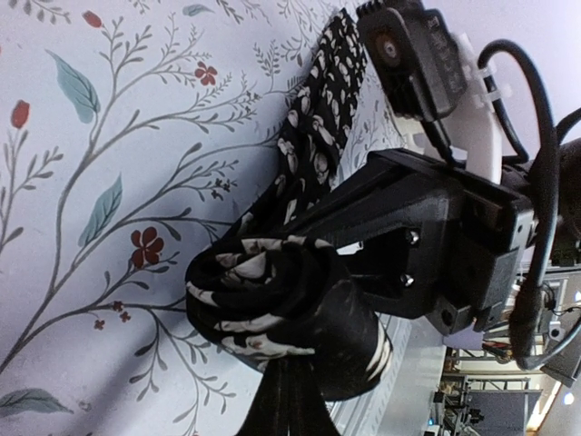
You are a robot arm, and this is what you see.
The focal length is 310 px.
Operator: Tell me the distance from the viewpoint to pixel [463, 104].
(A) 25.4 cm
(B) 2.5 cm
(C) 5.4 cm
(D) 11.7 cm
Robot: (D)
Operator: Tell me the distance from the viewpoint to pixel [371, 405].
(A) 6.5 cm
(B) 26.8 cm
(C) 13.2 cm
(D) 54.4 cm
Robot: (B)
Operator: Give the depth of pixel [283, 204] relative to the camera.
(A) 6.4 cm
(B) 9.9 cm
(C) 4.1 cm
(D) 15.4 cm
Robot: (D)
